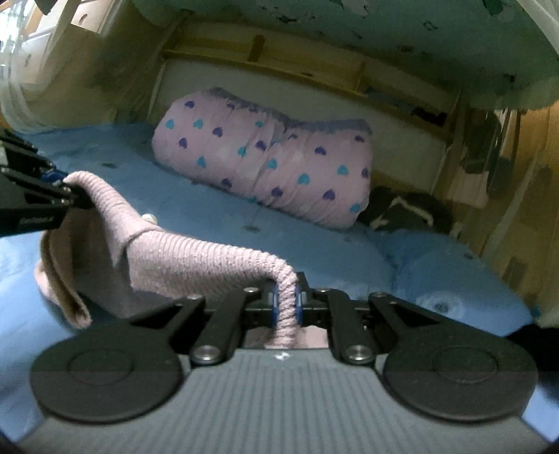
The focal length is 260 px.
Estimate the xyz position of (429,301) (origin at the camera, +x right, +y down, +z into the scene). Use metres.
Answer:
(0.315, 0.183, 0.478)

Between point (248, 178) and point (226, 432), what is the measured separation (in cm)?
88.7

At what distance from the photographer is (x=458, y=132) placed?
1139 millimetres

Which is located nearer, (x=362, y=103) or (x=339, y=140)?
(x=339, y=140)

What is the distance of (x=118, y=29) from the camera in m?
0.866

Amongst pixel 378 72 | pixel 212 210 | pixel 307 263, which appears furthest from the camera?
pixel 378 72

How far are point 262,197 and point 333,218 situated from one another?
0.262 m

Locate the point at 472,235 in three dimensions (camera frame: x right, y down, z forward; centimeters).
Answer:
(78.7, 7.6, 87.1)

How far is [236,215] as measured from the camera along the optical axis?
0.774 metres

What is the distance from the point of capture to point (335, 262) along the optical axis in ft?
2.202

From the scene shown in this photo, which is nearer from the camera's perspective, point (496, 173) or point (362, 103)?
point (496, 173)

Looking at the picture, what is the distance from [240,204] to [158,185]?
28.8 centimetres

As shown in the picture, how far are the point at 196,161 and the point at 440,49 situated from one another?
3.443 feet

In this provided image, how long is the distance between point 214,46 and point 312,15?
76.5 centimetres

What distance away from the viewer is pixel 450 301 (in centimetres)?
45.9

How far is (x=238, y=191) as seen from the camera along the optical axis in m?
0.930

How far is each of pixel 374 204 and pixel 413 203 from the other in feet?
0.664

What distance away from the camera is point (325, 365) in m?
0.053

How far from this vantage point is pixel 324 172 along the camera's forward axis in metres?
0.864

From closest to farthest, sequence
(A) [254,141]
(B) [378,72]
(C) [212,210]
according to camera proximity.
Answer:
(C) [212,210]
(A) [254,141]
(B) [378,72]

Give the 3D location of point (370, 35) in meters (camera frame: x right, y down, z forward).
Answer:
(0.368, -0.775, 0.860)

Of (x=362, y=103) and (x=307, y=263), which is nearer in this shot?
(x=307, y=263)

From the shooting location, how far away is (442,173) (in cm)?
128.9
